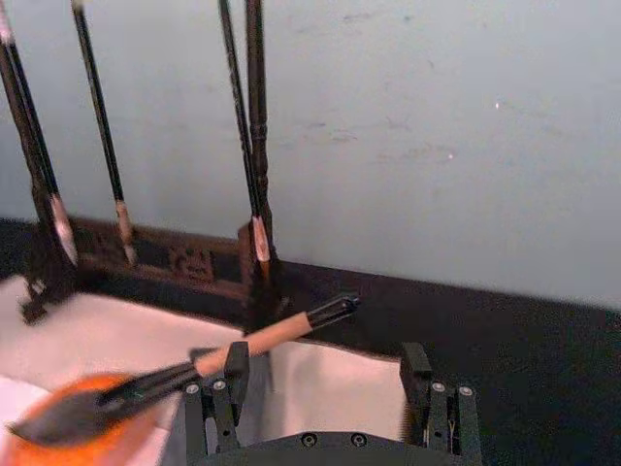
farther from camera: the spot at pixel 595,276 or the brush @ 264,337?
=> spot at pixel 595,276
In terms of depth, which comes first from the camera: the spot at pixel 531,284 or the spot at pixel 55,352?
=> spot at pixel 55,352
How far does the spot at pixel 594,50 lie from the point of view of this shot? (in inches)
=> 12.9
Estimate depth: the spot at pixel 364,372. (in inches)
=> 13.0
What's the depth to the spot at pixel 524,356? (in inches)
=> 13.6
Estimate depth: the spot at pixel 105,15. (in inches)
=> 18.0
